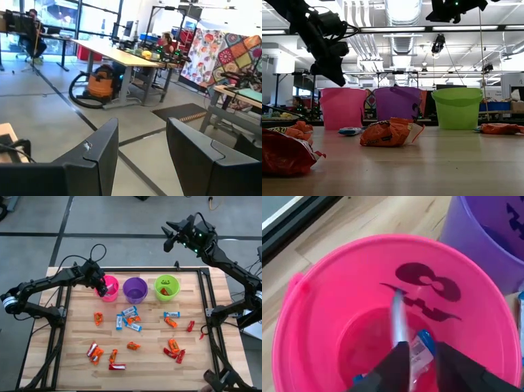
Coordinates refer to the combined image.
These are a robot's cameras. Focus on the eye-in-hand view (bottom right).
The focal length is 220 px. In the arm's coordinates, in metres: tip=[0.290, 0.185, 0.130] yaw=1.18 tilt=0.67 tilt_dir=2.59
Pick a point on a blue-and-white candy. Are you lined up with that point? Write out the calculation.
Blue-and-white candy: pixel (423, 343)
Spot straight below the gripper: (397, 367)
Gap right in the picture ~ 0.026 m
Gap up in the picture ~ 0.025 m
Picture right, in the arm's axes = (cos(yaw), sin(yaw)) = (cos(1.18), sin(1.18)) = (0.381, 0.925)
Picture up, in the arm's axes = (-sin(yaw), cos(yaw)) = (-0.925, 0.381)
Move = gap right * picture right + gap up * picture up = 0.026 * (0.381, 0.925) + 0.025 * (-0.925, 0.381) = (-0.013, 0.034) m
New position = tip + move = (0.290, 0.185) + (-0.013, 0.034) = (0.277, 0.219) m
Length of the move = sqrt((-0.013)**2 + 0.034**2) = 0.036 m
Lined up (within 0.02 m)? 0.036 >= 0.02, so no
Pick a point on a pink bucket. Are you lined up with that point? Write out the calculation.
Pink bucket: pixel (319, 290)
Spot straight below the gripper: (397, 367)
Gap right in the picture ~ -0.062 m
Gap up in the picture ~ 0.043 m
Picture right, in the arm's axes = (cos(yaw), sin(yaw)) = (cos(1.18), sin(1.18)) = (0.381, 0.925)
Picture up, in the arm's axes = (-sin(yaw), cos(yaw)) = (-0.925, 0.381)
Move = gap right * picture right + gap up * picture up = -0.062 * (0.381, 0.925) + 0.043 * (-0.925, 0.381) = (-0.063, -0.041) m
New position = tip + move = (0.290, 0.185) + (-0.063, -0.041) = (0.227, 0.144) m
Length of the move = sqrt((-0.063)**2 + (-0.041)**2) = 0.075 m
Lined up (within 0.02 m)? 0.075 >= 0.02, so no
